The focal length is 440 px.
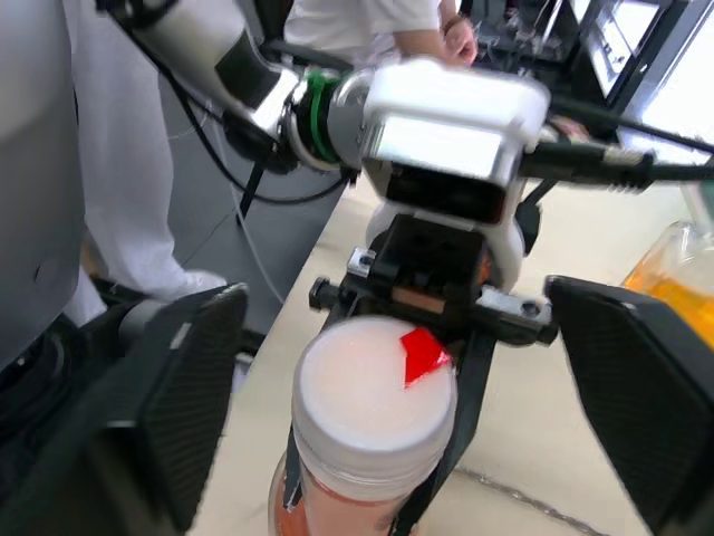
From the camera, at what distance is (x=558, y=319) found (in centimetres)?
9.8

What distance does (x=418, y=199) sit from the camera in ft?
0.478

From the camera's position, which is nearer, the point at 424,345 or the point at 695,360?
the point at 695,360

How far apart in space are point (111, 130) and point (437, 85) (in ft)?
2.762

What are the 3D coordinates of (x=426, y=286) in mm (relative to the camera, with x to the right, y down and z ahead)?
(23, 7, 145)

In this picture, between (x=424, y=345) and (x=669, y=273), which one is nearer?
(x=424, y=345)

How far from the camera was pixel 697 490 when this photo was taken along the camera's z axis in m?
0.062

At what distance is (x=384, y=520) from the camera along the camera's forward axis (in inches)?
4.64

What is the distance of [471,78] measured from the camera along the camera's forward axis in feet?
0.350

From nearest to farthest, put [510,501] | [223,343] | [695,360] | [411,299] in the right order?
[695,360], [223,343], [411,299], [510,501]

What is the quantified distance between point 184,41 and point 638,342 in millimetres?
302

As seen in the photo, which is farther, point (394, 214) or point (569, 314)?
point (394, 214)

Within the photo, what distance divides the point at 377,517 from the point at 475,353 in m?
0.058

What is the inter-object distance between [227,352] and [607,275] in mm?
418

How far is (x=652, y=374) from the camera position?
0.217 ft

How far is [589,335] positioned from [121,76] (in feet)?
2.803

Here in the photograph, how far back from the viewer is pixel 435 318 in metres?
0.147

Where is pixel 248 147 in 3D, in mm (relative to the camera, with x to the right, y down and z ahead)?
(-84, -89, 335)

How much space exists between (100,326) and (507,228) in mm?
424

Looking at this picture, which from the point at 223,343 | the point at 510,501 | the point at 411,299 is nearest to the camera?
the point at 223,343

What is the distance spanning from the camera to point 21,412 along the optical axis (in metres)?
0.337

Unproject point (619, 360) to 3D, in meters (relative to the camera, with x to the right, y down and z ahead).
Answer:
(0.045, 0.017, 0.075)

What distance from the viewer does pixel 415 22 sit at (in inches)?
35.03
